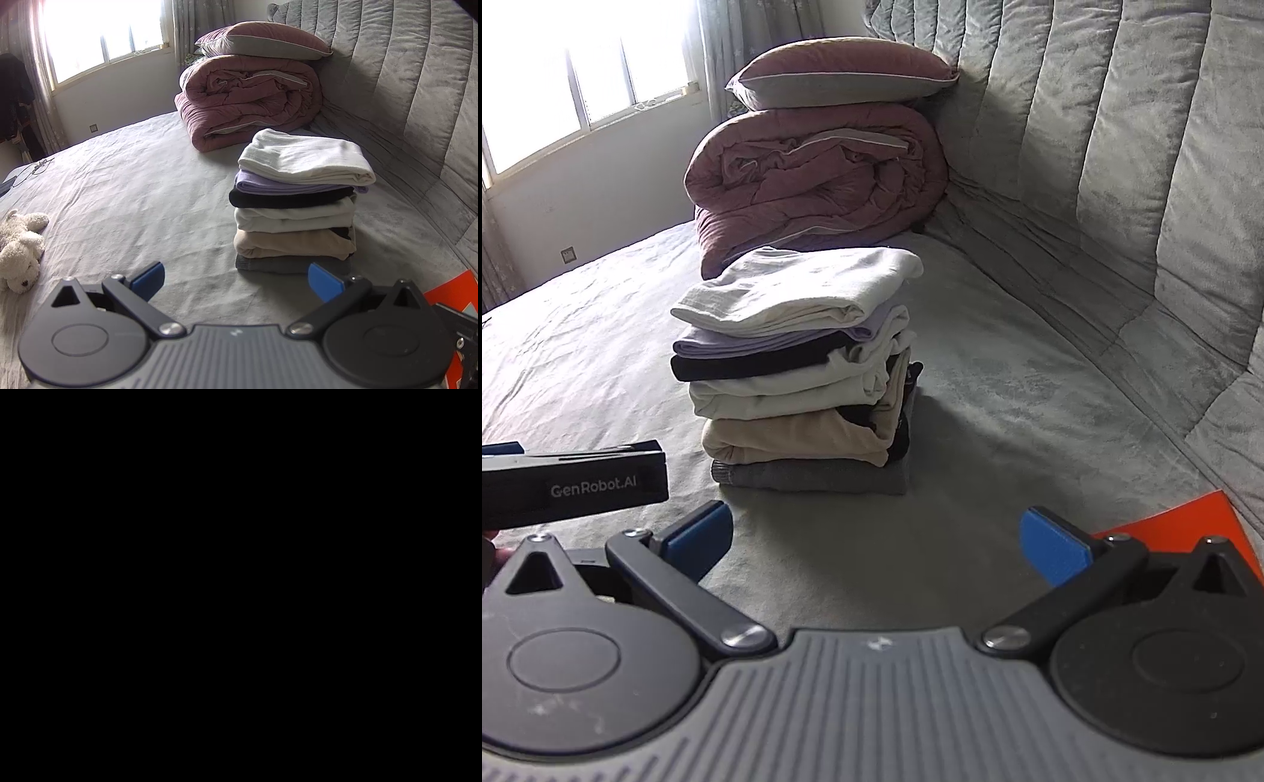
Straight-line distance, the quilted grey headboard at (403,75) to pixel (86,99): 251 cm.
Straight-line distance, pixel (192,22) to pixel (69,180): 177 cm.
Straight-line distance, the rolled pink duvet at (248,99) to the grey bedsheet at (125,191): 49 cm.
